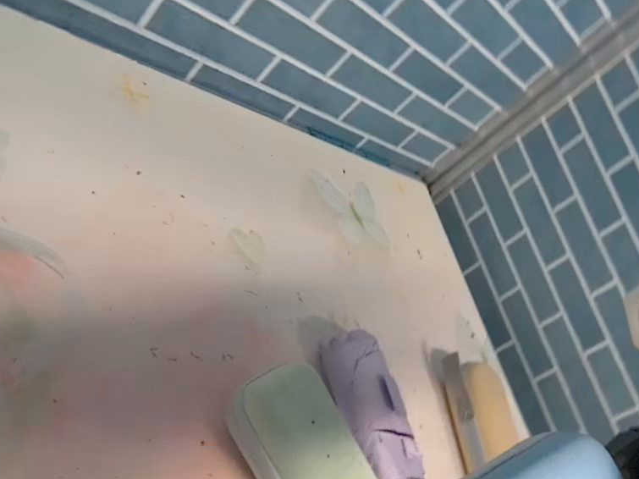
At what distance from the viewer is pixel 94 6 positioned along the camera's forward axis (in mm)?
513

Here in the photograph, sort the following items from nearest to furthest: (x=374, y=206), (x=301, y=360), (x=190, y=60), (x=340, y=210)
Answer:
(x=301, y=360)
(x=190, y=60)
(x=340, y=210)
(x=374, y=206)

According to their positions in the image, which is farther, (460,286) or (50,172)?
(460,286)

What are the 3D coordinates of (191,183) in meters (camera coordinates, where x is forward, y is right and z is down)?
(0.491, -0.096, -0.036)

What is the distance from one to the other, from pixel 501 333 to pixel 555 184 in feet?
0.694

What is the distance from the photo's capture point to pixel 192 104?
0.548m

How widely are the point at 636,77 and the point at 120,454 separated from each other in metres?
0.720

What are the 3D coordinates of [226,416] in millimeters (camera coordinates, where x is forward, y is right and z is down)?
(387, -62, 114)

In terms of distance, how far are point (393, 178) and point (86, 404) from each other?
20.23 inches

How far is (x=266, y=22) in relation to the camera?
0.571 metres

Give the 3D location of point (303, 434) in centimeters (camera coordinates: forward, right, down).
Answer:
(36.8, -1.0, 12.1)

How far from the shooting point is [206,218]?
0.480 m

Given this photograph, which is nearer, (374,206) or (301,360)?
(301,360)

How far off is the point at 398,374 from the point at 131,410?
27.8 cm

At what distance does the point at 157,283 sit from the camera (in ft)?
1.359

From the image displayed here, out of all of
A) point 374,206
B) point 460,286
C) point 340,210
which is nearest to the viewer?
point 340,210

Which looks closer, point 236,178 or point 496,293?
point 236,178

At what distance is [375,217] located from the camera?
2.233ft

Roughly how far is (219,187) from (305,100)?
19.7 centimetres

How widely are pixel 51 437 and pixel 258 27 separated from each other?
0.385 meters

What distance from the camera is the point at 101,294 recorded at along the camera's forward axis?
381 millimetres

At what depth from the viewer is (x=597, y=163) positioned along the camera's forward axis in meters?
0.745

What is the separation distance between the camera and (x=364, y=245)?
2.076 ft
